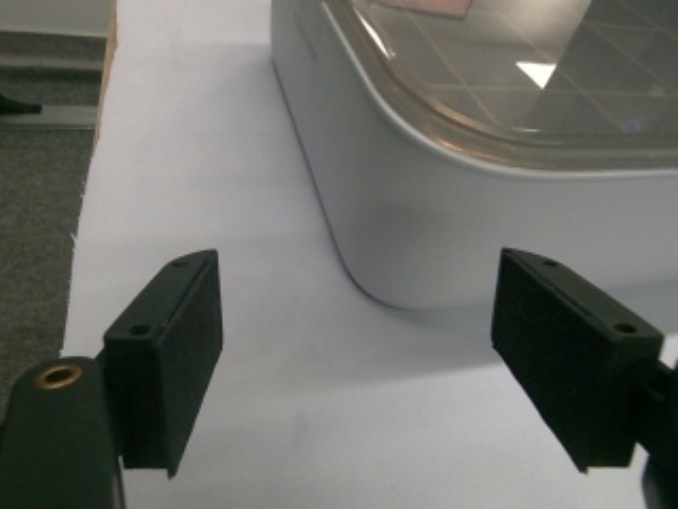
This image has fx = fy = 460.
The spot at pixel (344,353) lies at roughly 166 mm from the camera.
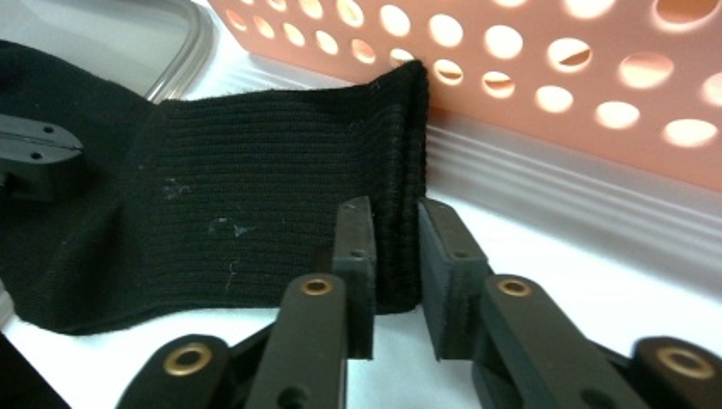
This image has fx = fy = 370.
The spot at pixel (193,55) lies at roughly 171 mm from the camera.
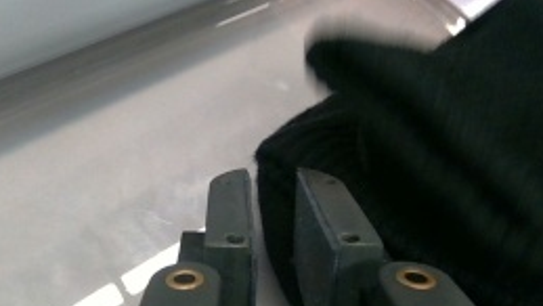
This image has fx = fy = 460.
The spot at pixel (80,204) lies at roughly 122 mm from the camera.
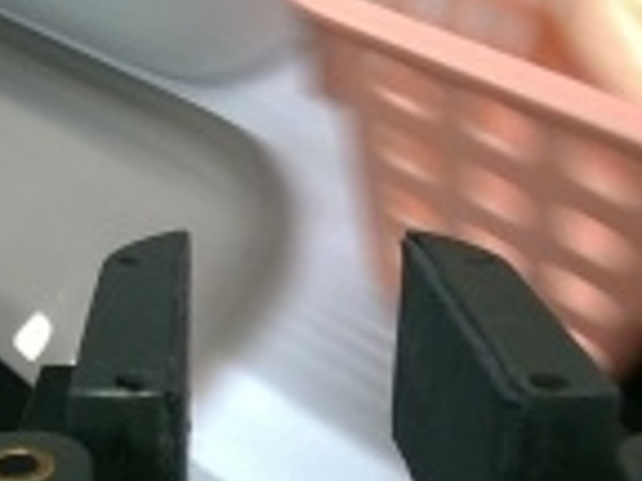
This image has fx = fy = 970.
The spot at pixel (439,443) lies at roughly 91 mm from the camera.
